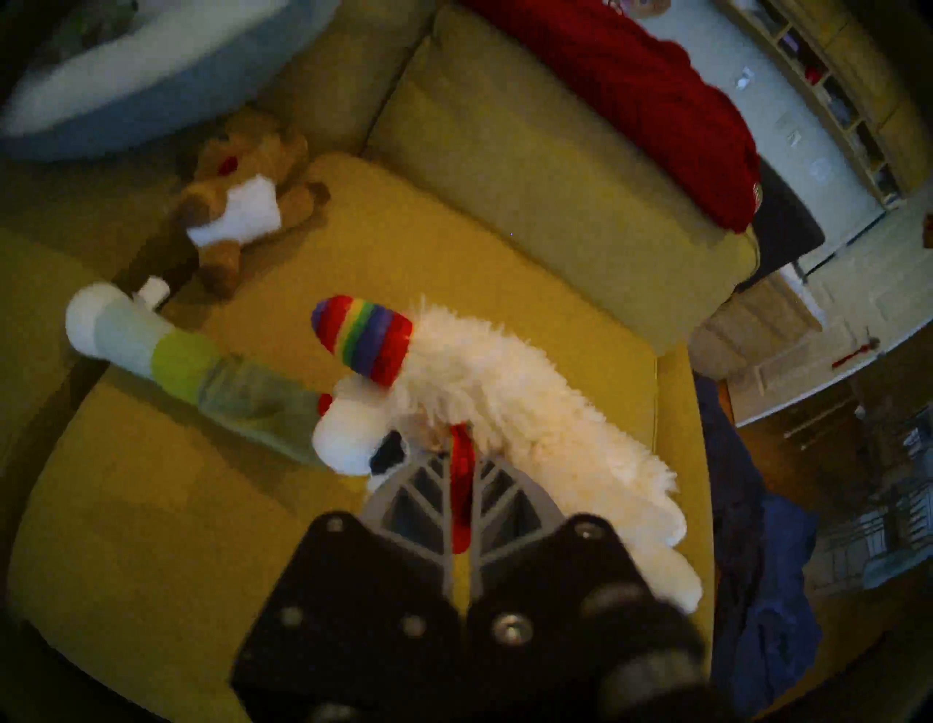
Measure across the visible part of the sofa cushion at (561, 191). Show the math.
True size ≈ 20.8 cm
Endpoints: (522, 250), (608, 123)
Size in pixels = √((608 − 522)² + (250 − 123)²) = 153 px
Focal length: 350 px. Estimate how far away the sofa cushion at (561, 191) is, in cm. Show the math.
Distance from the camera = focal length × true size ÷ size in pixels = 350 × 20.8 ÷ 153 = 47.6 cm
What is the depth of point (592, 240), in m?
0.490
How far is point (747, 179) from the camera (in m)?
0.456
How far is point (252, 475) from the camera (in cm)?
23.2
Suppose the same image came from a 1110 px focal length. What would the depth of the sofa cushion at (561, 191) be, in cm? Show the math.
Distance from the camera = focal length × true size ÷ size in pixels = 1110 × 20.8 ÷ 153 = 150.9 cm
